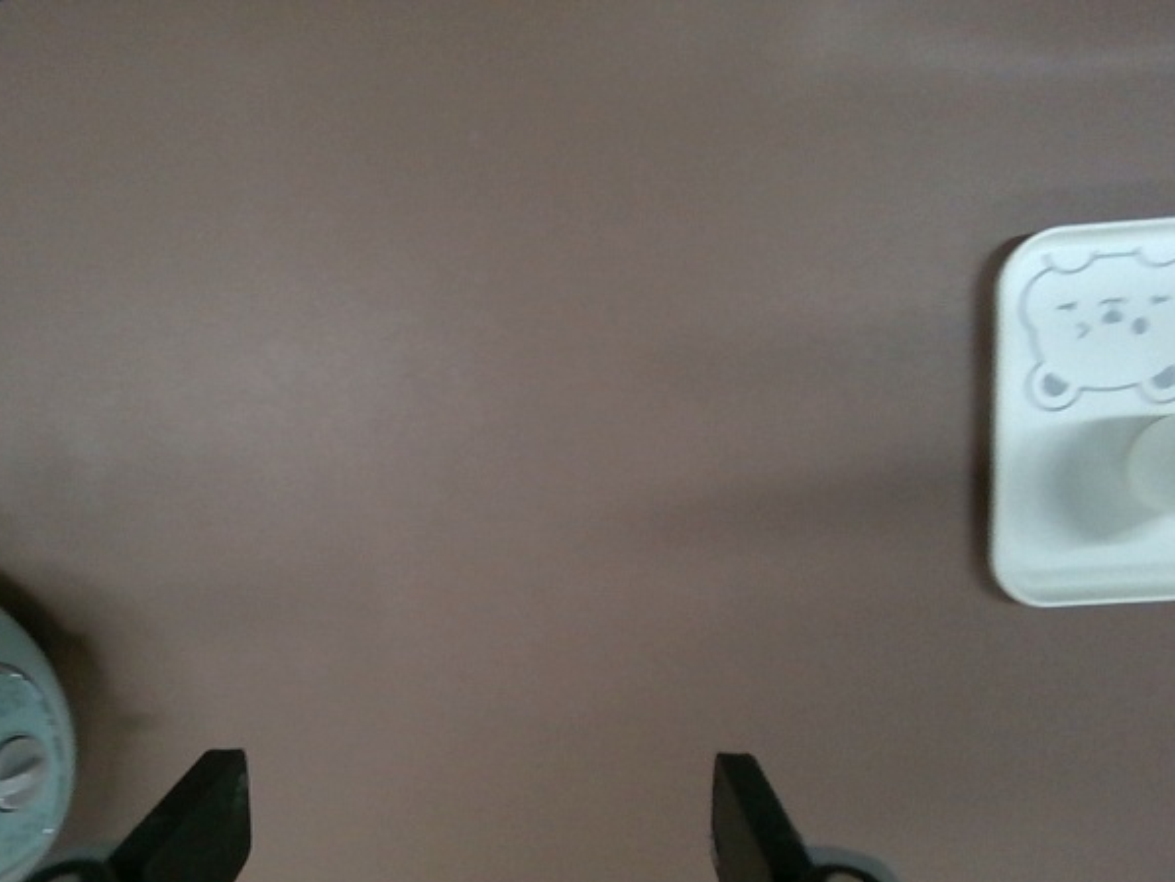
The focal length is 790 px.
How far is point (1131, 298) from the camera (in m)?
0.45
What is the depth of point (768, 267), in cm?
46.3
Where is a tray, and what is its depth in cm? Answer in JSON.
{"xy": [1078, 555], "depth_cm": 47.4}
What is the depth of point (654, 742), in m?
0.51
